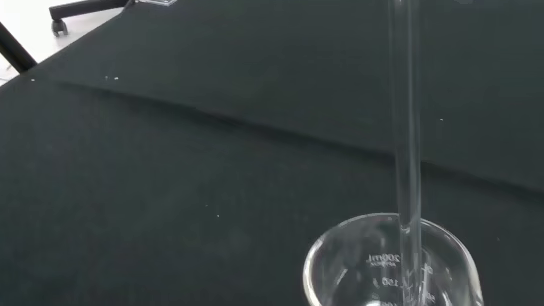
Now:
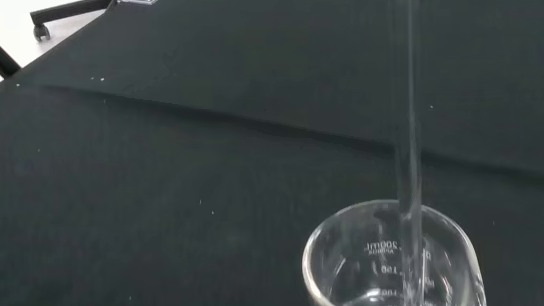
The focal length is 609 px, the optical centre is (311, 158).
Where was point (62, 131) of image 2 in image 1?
[73, 128]
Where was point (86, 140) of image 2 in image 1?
[96, 138]
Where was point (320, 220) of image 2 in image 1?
[323, 230]
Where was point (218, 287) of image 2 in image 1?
[219, 291]
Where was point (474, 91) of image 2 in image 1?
[485, 106]
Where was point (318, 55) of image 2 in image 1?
[330, 63]
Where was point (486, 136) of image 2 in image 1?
[495, 152]
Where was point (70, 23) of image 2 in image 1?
[88, 20]
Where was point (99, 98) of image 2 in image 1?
[111, 97]
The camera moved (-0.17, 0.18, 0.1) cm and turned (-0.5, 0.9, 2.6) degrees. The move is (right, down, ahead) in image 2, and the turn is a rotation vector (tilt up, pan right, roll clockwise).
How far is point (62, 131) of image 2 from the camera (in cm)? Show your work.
Match in image 1: (73, 128)
Lens distortion: small
With the camera's turn undone = (73, 128) rotated by (0.5, -0.9, -2.6) degrees = (61, 134)
Disparity in y = 134 - 131 = 3 px, too small to triangulate
Estimated depth: about 48.7 cm
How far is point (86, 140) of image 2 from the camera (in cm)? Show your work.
Match in image 1: (96, 138)
Lens distortion: small
With the camera's turn undone = (96, 138) rotated by (0.5, -0.9, -2.6) degrees = (84, 143)
Disparity in y = 143 - 140 = 3 px, too small to triangulate
Estimated depth: about 47.5 cm
